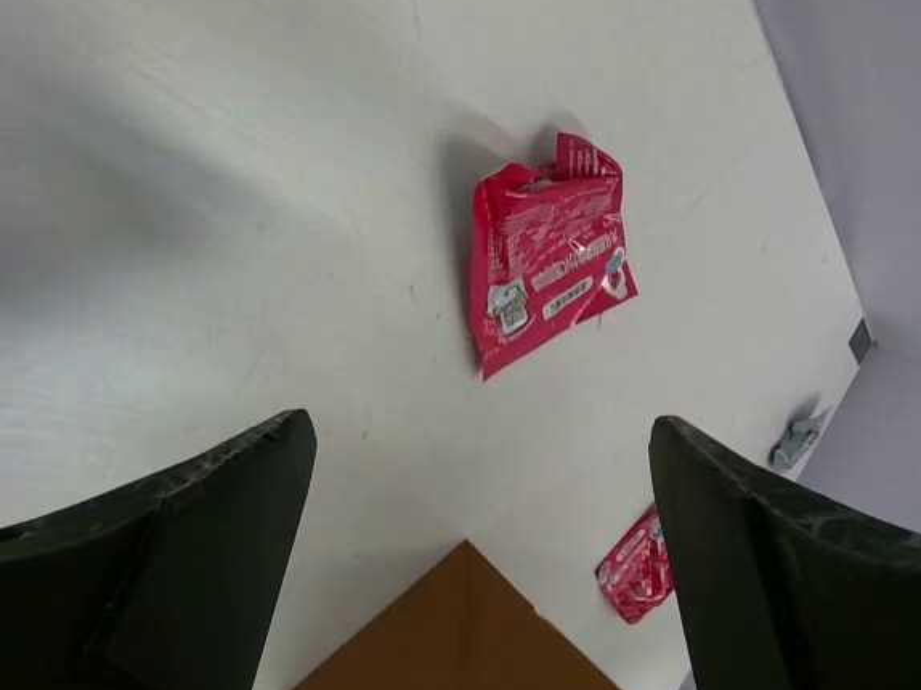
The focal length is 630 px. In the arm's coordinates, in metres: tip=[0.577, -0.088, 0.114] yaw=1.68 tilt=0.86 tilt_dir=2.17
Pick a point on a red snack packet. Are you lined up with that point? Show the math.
Red snack packet: at (551, 268)
Going straight down, the gripper lands at: (293, 312)
Offset right in the picture ≈ 0.106 m
Offset up in the picture ≈ -0.011 m (as if seen from straight overhead; perspective puts the point's pixel above the landing spot)
Picture right, in the arm's axes = (cos(yaw), sin(yaw)) = (cos(1.68), sin(1.68)) = (-0.109, 0.994)
Picture up, in the arm's axes = (-sin(yaw), cos(yaw)) = (-0.994, -0.109)
Move = offset right × picture right + offset up × picture up = 0.106 × (-0.109, 0.994) + (-0.011) × (-0.994, -0.109) = (-0.001, 0.107) m
Goal = tip + move = (0.577, -0.088) + (-0.001, 0.107) = (0.576, 0.019) m
Distance to move = √((-0.001)² + 0.107²) = 0.107 m
Lined up (within 0.02 m)? 0.107 ≥ 0.02, so no
